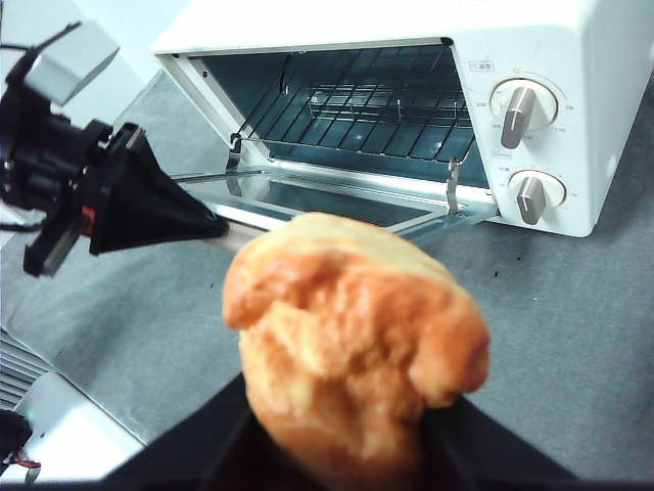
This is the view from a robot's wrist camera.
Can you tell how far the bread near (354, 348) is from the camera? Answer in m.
It's roughly 0.077 m from the lens.
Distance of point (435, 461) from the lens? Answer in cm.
8.0 cm.
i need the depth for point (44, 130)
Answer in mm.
Its depth is about 311 mm.
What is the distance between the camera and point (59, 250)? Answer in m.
Estimated at 0.325 m.
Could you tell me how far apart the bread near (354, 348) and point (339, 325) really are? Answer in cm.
Straight line: 0.4 cm.
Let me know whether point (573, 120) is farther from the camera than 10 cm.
yep
